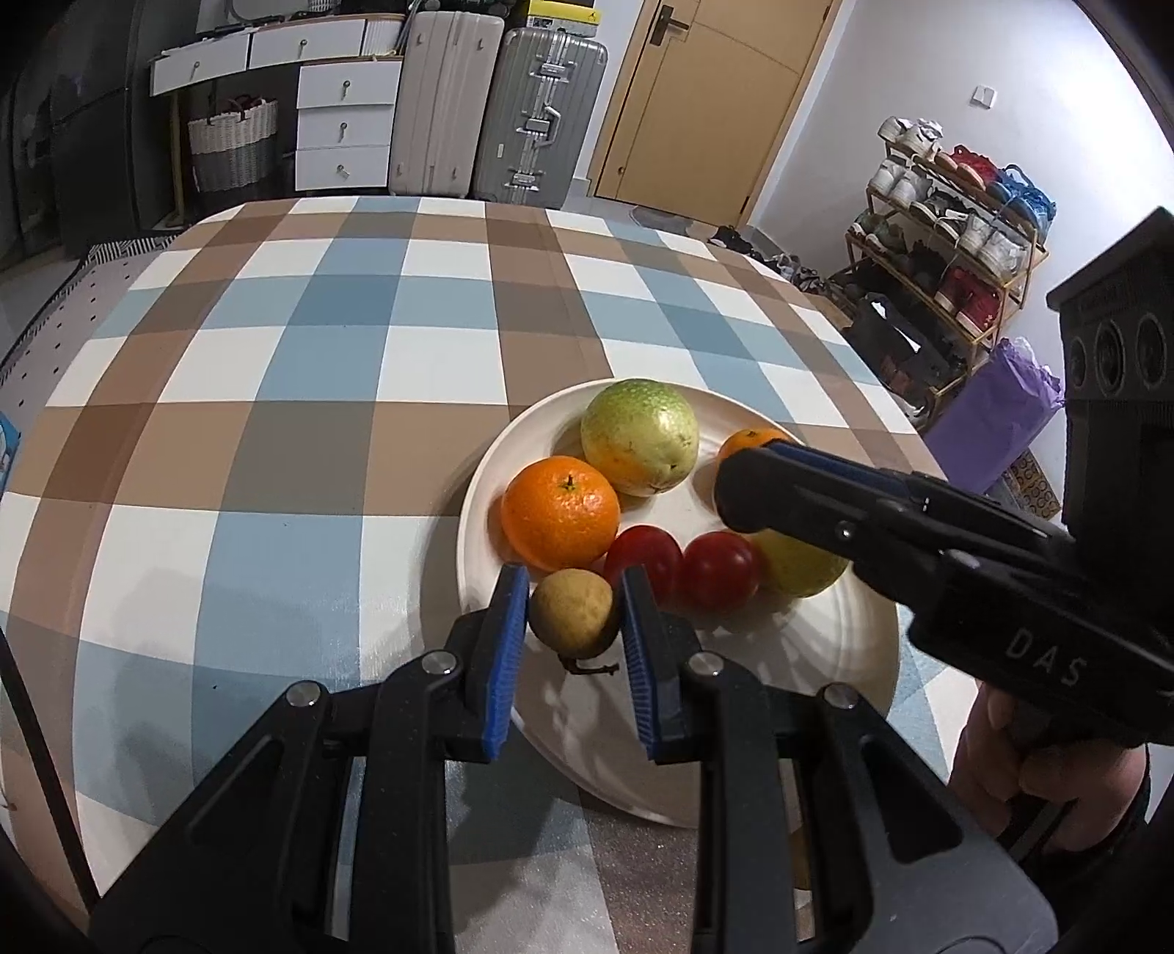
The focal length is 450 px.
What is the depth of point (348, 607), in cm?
13.9
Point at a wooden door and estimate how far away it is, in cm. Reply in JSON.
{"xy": [705, 96], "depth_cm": 158.9}
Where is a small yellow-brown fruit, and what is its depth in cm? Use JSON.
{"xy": [571, 611], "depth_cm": 10.7}
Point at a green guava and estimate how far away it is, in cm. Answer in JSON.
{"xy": [640, 437], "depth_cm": 16.6}
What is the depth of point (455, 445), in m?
0.198
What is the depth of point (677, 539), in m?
0.190
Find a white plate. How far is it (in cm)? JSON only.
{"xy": [830, 646], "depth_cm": 17.2}
